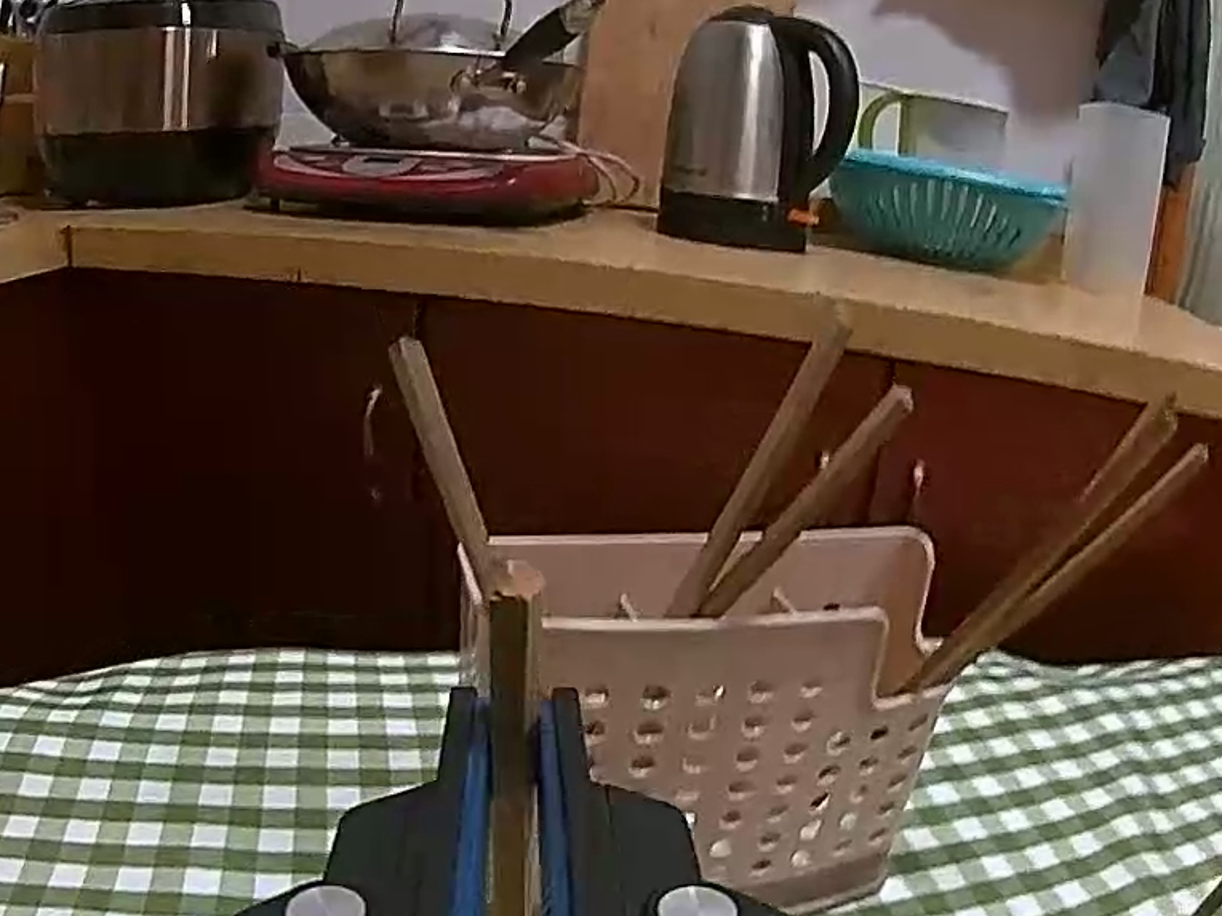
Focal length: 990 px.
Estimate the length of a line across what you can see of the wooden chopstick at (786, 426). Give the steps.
Physical span ≈ 10.1 cm
Edges: (682, 616), (846, 319)
Span in pixels = √((846 − 682)² + (616 − 319)²) = 339 px
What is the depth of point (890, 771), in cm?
34.9
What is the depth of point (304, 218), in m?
0.872
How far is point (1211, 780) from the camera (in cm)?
43.7
